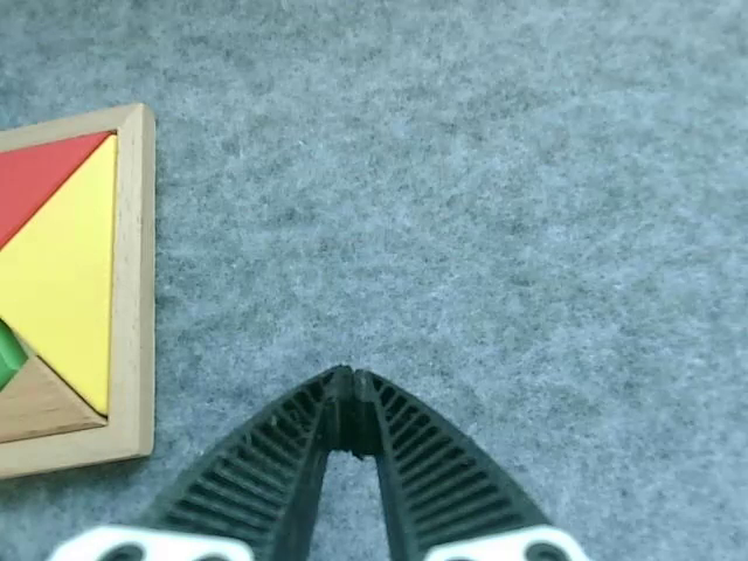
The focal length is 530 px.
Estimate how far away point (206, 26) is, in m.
0.206
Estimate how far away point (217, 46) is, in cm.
20.2
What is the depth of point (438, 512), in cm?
8.5
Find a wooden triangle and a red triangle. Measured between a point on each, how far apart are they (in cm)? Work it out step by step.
Wooden triangle: pixel (40, 406), depth ≈ 15.4 cm
Red triangle: pixel (35, 170), depth ≈ 18.2 cm
Offset across the image ≈ 7.7 cm
Depth offset = 18.2 - 15.4 = 2.8 cm
Straight-line distance = √(offset across the image² + depth offset²) = √(7.7² + 2.8²) = 8.2 cm
